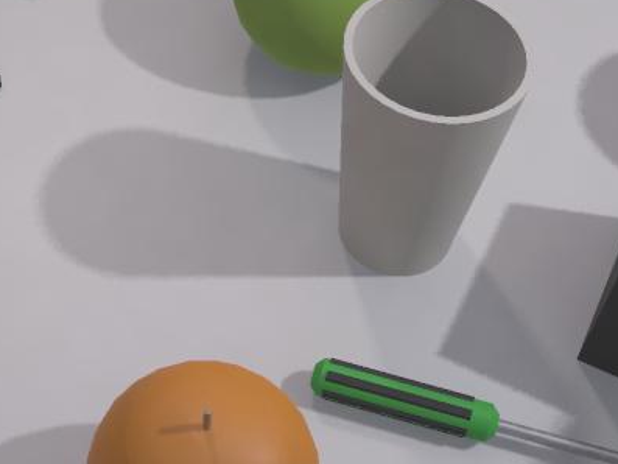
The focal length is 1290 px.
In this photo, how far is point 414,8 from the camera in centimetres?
46.4

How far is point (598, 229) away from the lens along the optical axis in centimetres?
53.4

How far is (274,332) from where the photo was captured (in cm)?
49.0

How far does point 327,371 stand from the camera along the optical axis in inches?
18.30

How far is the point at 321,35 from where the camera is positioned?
0.521m

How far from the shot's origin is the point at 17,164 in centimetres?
52.5
